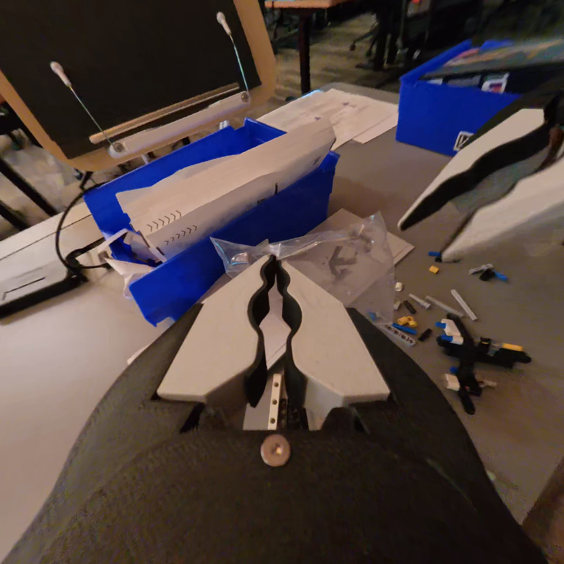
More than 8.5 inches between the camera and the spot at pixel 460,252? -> no
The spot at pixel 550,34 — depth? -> roughly 95.6 inches
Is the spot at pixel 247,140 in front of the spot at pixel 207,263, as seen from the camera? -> no
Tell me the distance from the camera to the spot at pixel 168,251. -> roughly 9.6 inches
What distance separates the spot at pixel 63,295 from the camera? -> roughly 14.6 inches
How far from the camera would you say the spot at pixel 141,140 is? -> roughly 12.7 inches
